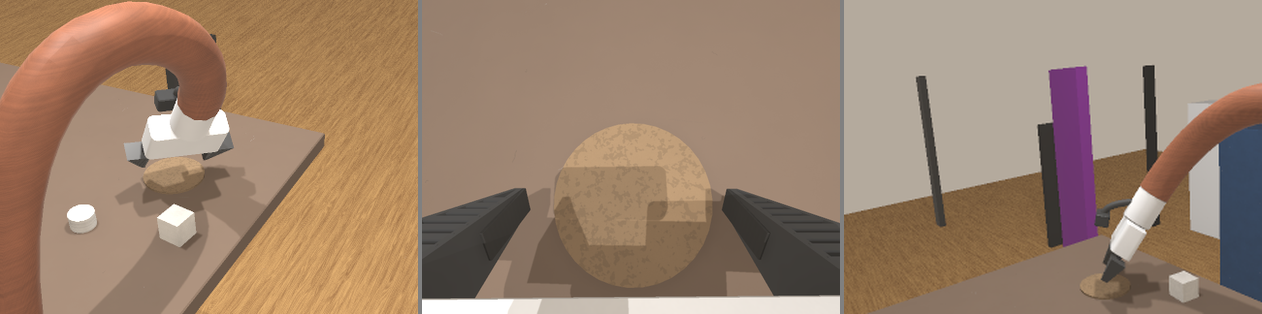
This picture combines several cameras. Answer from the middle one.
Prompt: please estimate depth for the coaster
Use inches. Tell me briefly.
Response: 4.7 inches or so.

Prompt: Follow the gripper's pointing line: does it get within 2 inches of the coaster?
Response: Yes.

